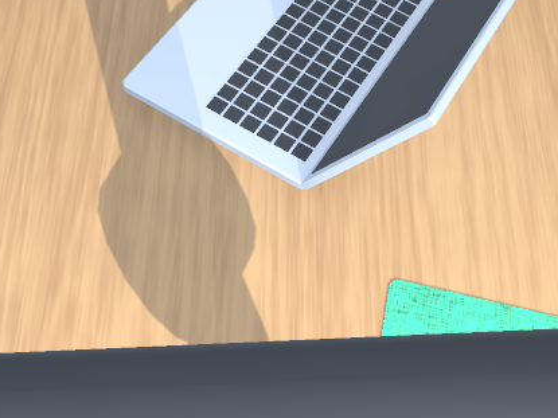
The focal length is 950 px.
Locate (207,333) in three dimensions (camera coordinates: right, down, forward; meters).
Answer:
(-0.060, 0.106, 0.806)

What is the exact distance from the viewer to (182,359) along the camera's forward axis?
303 mm

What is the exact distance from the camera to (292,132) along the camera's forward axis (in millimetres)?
911

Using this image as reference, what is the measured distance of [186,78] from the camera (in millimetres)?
931

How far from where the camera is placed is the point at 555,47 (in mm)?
1028

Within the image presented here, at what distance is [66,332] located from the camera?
79.1 centimetres

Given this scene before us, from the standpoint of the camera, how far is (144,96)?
3.002ft

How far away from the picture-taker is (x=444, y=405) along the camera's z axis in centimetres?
27.7

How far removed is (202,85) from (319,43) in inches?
5.26

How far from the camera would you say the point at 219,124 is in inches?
35.70

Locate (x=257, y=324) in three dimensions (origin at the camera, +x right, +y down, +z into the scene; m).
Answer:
(-0.019, 0.099, 0.816)
